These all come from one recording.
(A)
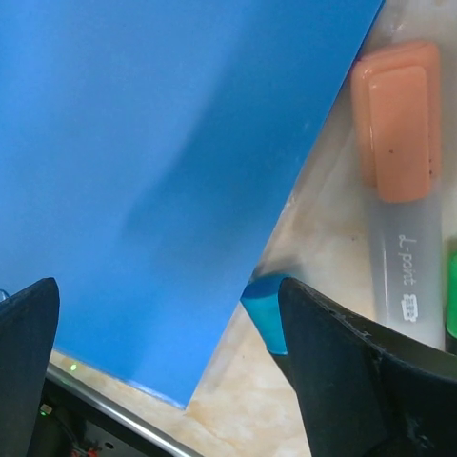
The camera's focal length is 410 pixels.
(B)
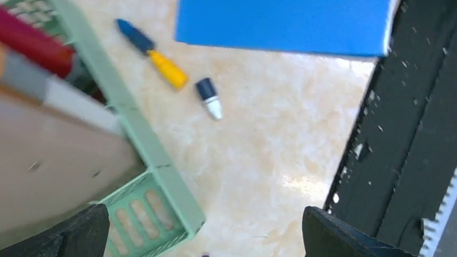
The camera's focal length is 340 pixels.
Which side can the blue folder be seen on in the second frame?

Right.

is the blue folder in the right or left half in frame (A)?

Left.

